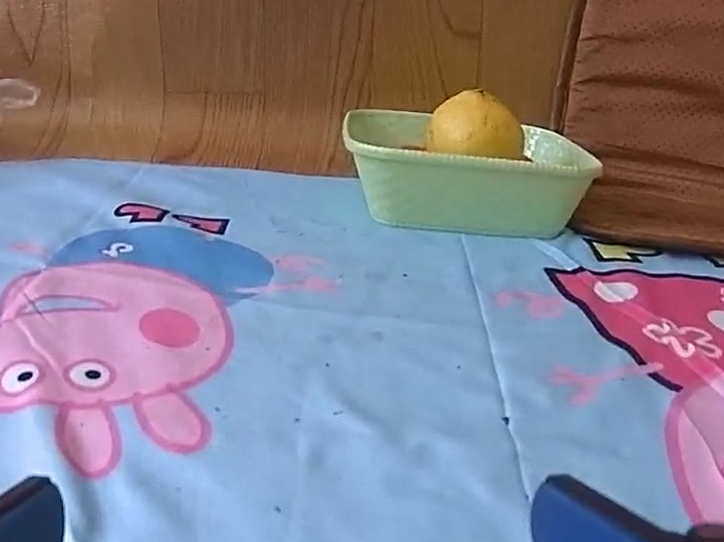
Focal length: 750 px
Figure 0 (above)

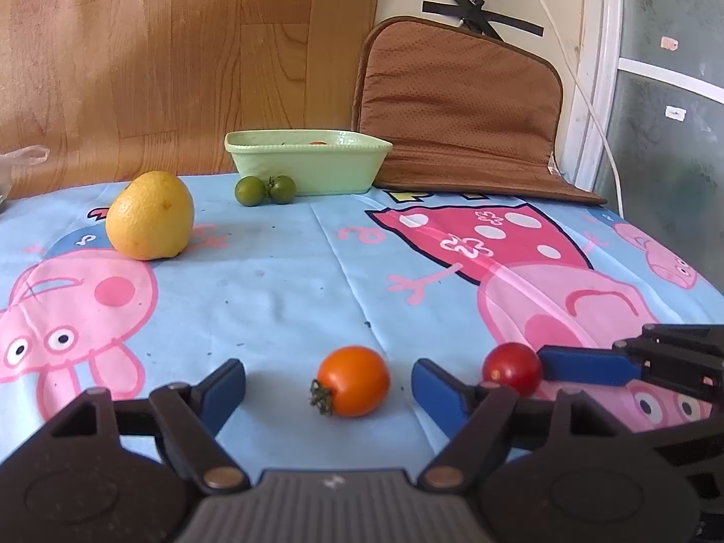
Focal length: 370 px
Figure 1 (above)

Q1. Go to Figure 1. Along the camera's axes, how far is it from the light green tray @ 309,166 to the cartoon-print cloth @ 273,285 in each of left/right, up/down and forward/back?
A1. left: 1.3 centimetres, down: 11.2 centimetres and back: 12.2 centimetres

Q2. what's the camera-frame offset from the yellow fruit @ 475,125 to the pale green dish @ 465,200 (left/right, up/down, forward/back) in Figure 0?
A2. left: 0.8 centimetres, down: 4.9 centimetres and forward: 0.0 centimetres

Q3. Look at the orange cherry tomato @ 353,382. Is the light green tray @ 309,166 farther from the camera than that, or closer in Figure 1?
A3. farther

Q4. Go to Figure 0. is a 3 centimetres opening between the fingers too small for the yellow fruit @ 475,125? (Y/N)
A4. Y

